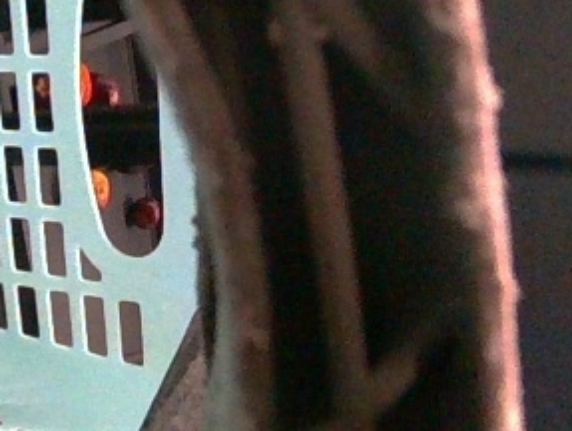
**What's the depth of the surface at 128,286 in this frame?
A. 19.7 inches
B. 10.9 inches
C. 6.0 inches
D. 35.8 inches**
B

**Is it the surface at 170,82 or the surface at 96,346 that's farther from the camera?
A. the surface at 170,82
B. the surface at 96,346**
B

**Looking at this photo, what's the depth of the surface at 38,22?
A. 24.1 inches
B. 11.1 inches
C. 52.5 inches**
B

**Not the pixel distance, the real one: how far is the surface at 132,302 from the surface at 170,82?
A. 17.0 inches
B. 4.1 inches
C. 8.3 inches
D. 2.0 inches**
C

